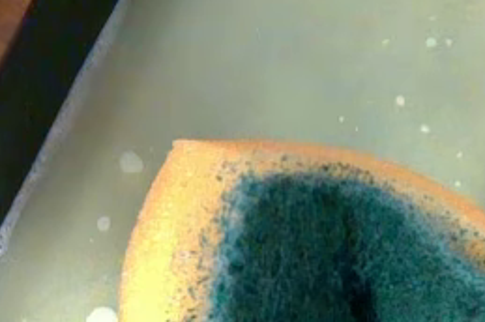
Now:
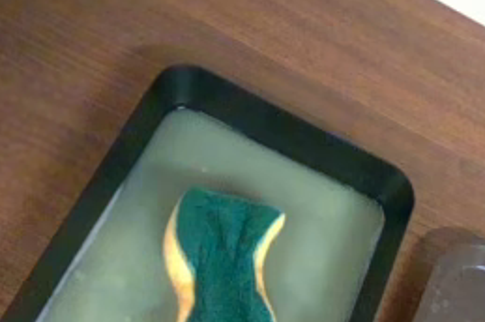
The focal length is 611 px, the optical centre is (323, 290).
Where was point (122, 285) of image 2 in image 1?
[138, 183]
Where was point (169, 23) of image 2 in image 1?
out of view
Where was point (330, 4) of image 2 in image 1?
out of view
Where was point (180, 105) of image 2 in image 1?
out of view
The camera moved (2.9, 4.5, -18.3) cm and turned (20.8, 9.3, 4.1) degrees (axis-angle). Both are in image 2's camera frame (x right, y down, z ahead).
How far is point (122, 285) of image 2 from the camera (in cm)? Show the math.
Match in image 1: (138, 183)
Lens distortion: small
With the camera's turn undone = (138, 183) rotated by (-20.8, -9.3, -4.1) degrees = (21, 426)
Disparity in y = 426 - 285 = 141 px
Pixels from centre = 426 - 290 = 136 px
Depth = (focal length × move down - pixels from centre × move ahead) / disparity = (611 × 4.5 - 136 × (-18.3)) / 141 = (2749.5 - (-2488.8)) / 141 = 5238.3 / 141 = 37.2 cm
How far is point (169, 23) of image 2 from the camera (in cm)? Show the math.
Match in image 1: out of view, so can't triangulate
Estimated depth ≈ 45.3 cm
